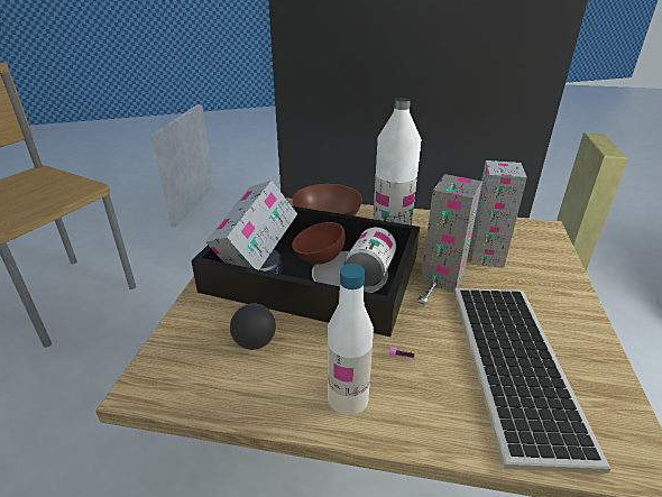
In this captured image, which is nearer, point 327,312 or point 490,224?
point 327,312

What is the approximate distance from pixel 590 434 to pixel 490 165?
0.50m

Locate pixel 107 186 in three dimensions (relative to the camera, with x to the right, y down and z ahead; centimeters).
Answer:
(-81.7, -22.5, 166.6)

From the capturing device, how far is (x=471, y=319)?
0.80m

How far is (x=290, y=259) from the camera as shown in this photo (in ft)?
3.20

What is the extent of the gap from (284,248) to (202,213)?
1564 millimetres

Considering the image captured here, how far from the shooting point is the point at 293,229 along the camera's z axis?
1041 mm

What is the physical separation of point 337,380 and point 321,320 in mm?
204

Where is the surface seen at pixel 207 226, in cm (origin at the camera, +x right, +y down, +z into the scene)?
(-63.5, -11.4, 233.9)

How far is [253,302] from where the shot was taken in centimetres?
84.8

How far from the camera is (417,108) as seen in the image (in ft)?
4.36

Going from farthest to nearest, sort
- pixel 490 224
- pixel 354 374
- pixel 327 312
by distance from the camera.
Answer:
pixel 490 224 > pixel 327 312 > pixel 354 374

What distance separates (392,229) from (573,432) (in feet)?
1.60

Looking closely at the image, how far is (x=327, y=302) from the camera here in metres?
0.79

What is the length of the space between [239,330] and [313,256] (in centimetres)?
20.7

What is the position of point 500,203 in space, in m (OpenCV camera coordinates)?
(0.326, -0.086, 0.881)

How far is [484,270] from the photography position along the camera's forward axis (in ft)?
3.10

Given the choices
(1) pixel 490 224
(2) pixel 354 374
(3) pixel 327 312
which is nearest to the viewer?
(2) pixel 354 374

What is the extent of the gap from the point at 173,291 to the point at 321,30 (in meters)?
1.18

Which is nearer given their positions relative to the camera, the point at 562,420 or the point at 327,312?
the point at 562,420

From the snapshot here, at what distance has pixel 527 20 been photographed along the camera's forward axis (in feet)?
3.82

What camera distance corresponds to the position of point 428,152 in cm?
139.4
